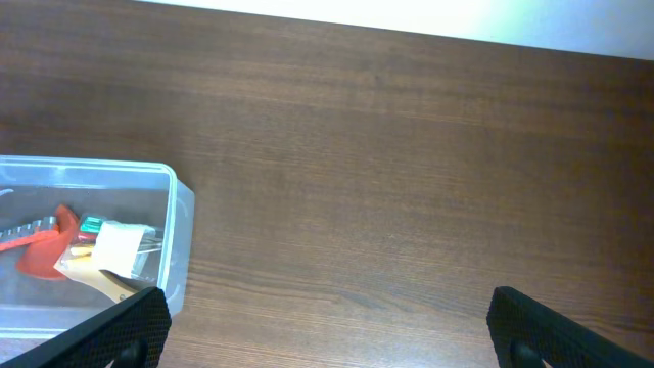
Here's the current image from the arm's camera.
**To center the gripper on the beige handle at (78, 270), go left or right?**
left

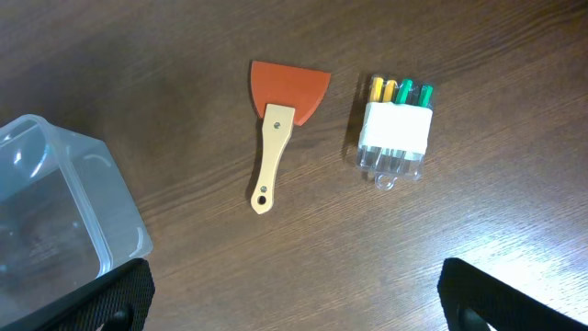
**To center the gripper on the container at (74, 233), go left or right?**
left

